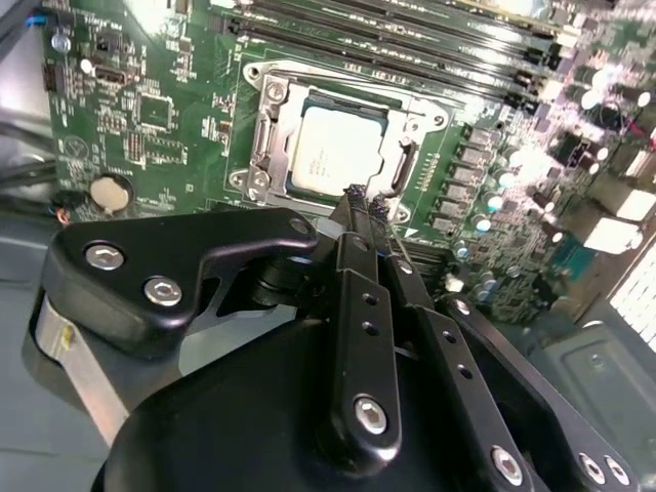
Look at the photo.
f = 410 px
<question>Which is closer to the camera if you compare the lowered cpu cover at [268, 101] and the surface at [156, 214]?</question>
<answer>the lowered cpu cover at [268, 101]</answer>
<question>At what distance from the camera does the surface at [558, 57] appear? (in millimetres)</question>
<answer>approx. 175 millimetres</answer>
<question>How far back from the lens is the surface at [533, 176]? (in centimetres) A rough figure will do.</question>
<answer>approx. 22 centimetres</answer>
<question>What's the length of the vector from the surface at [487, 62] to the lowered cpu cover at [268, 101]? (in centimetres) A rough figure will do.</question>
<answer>approx. 10 centimetres</answer>
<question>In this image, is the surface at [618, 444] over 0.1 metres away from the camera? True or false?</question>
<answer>true</answer>
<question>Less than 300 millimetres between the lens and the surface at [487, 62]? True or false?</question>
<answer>true</answer>
